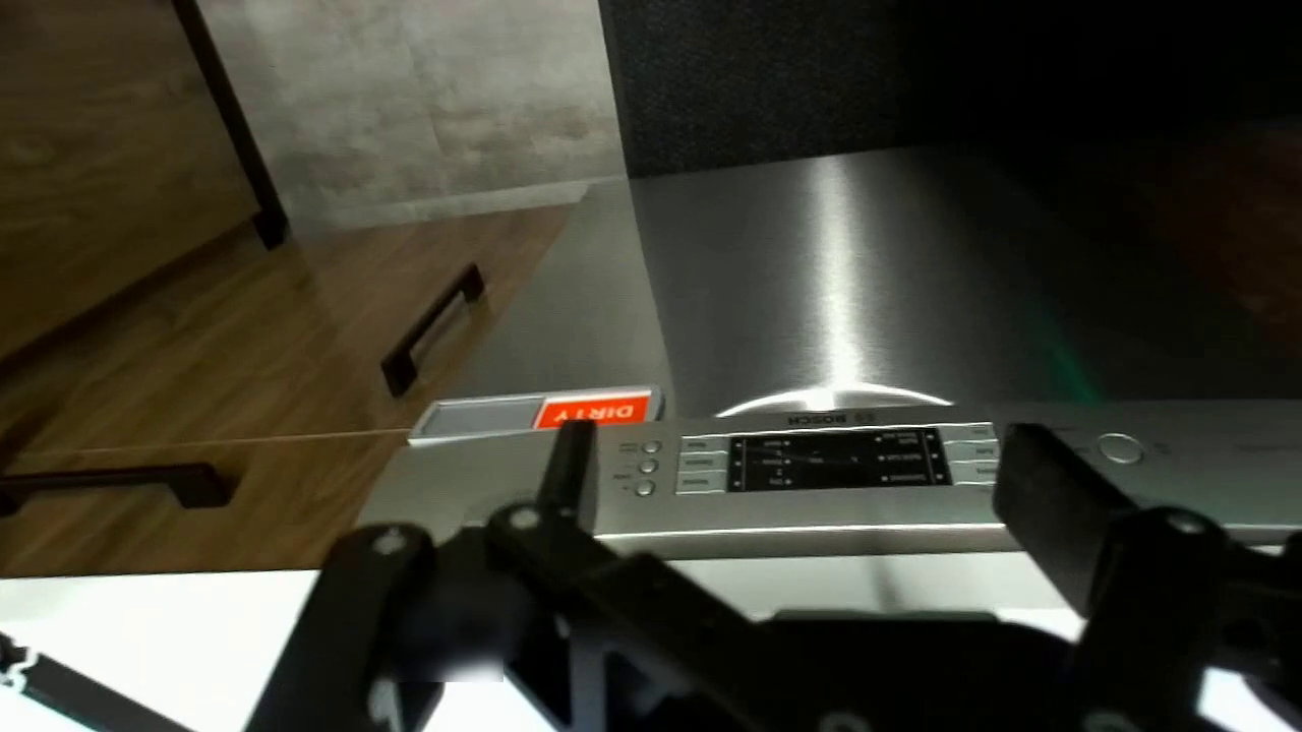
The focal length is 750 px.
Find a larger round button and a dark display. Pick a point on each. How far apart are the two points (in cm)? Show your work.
Larger round button: pixel (1119, 445), depth ≈ 40.0 cm
Dark display: pixel (866, 459), depth ≈ 42.2 cm
Difference across the image ≈ 13.0 cm
Depth difference = 42.2 - 40.0 = 2.2 cm
Distance = sqrt(difference across the image^2 + depth difference^2) = sqrt(13.0^2 + 2.2^2) = 13.2 cm
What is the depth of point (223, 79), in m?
1.112
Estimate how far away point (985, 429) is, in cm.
42.3
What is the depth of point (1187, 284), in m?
0.570
